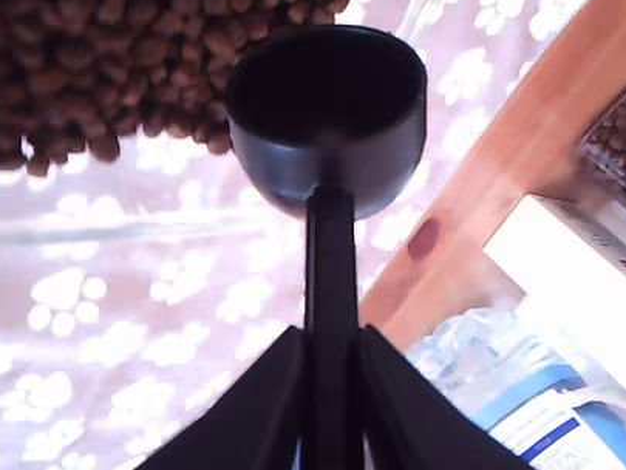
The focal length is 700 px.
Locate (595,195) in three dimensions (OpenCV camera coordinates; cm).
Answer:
(19.8, -2.8, 48.8)

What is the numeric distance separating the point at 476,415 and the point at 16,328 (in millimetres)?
329

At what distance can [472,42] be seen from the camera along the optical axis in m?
0.327

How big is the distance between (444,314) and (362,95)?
0.405m

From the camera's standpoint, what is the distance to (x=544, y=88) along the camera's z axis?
0.401 m

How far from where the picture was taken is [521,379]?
0.505 m

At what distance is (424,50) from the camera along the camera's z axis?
31.1 cm

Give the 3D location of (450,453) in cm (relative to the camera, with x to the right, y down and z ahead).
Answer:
(1.7, 2.7, 8.7)

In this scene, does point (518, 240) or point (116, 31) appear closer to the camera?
point (116, 31)

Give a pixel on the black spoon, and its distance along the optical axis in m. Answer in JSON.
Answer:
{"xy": [325, 112], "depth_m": 0.165}

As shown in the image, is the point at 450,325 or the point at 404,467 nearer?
the point at 404,467

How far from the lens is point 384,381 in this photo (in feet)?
0.353

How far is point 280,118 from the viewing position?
0.162m

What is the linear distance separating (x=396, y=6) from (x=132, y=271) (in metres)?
0.157

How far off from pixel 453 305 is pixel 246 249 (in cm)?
25.5

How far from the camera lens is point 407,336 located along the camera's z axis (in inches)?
21.06

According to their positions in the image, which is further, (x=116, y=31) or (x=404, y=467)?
(x=116, y=31)

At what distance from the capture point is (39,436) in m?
0.347
